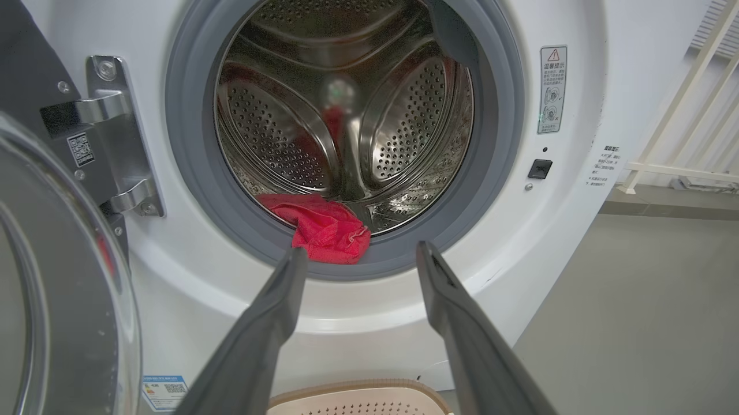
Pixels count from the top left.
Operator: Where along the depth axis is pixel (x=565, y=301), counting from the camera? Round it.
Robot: The camera is 77 centimetres from pixel (x=565, y=301).
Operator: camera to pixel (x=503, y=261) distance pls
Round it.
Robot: It's about 35 centimetres away.
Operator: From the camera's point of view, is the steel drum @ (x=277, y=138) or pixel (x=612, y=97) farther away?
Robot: The steel drum @ (x=277, y=138) is further.
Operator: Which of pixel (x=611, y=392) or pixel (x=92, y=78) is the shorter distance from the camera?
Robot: That's pixel (x=92, y=78).
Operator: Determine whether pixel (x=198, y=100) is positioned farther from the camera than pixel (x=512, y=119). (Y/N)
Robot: N
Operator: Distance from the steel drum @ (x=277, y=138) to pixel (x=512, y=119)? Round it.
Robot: Approximately 47 centimetres.
